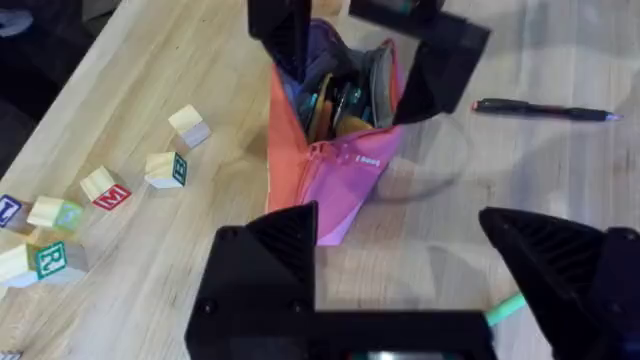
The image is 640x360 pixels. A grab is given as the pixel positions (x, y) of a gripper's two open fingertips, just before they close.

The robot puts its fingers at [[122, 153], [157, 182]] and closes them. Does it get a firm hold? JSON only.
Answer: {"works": false, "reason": "misses"}

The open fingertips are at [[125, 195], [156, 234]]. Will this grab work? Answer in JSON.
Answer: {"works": false, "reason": "finger_hits_object"}

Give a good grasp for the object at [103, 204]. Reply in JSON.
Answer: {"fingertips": [[90, 207], [132, 175]]}

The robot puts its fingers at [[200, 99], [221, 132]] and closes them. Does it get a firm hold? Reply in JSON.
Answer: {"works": false, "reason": "slips"}

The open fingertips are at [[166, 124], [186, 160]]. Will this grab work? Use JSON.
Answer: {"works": false, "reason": "blocked"}

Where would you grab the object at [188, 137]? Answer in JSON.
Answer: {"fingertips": [[175, 144], [212, 118]]}

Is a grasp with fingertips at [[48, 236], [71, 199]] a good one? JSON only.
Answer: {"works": true}

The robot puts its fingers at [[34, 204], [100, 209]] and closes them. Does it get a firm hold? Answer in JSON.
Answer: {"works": false, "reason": "blocked"}

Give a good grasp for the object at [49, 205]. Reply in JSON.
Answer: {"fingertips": [[40, 232], [85, 205]]}

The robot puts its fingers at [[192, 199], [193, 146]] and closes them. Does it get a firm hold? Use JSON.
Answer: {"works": false, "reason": "slips"}

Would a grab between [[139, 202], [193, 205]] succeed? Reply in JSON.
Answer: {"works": false, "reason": "misses"}

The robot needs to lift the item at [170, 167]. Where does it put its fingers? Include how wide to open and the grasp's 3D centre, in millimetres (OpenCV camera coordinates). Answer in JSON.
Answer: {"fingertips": [[163, 208], [173, 145]], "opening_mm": 75, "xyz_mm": [-161, -10, 395]}

